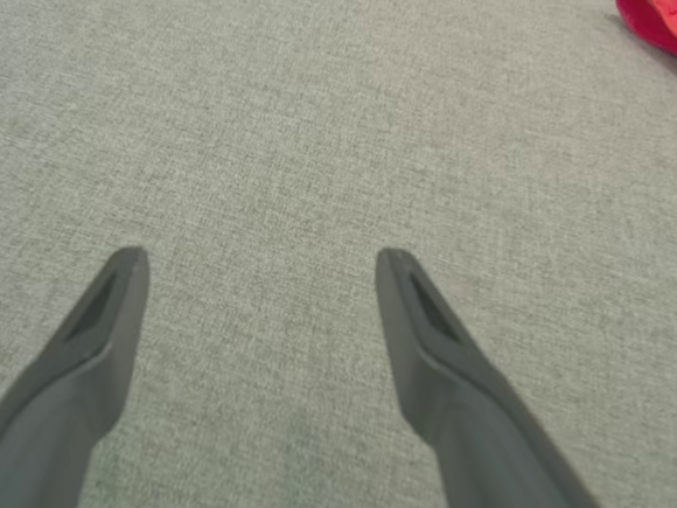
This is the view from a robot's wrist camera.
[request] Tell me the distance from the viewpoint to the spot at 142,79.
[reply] Approximately 18.5cm.
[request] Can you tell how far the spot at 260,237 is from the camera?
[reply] Approximately 16.1cm.
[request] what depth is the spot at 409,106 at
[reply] Approximately 20.9cm.
